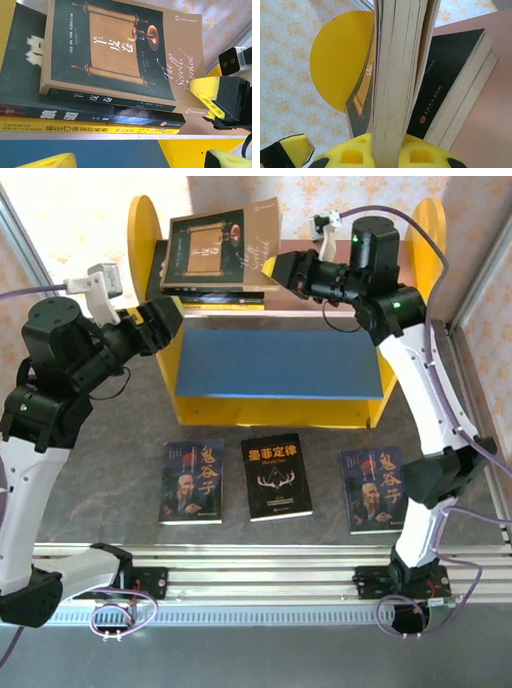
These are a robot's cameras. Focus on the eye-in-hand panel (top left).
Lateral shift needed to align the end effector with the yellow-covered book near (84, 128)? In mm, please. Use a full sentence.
For the fingers to line up with the yellow-covered book near (84, 128), the hand should shift 54 mm to the left.
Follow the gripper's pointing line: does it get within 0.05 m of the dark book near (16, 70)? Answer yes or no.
no
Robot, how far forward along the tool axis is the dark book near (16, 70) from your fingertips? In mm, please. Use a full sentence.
Moving straight along its axis, the tool tip reaches the level of the dark book near (16, 70) after 72 mm.
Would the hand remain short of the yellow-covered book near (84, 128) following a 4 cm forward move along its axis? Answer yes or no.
yes
